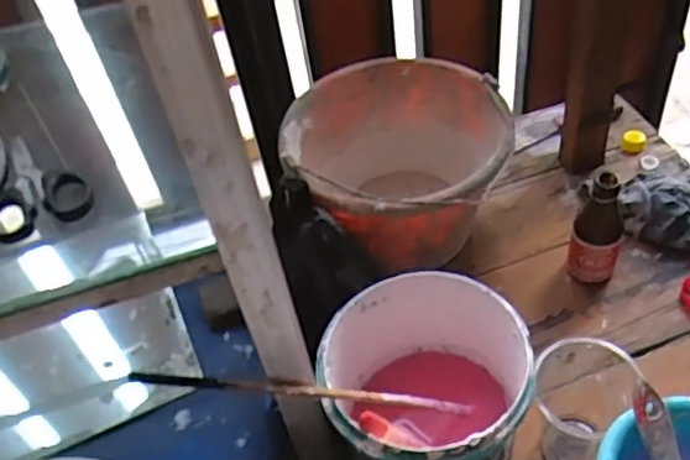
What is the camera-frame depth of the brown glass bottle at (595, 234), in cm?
73.5
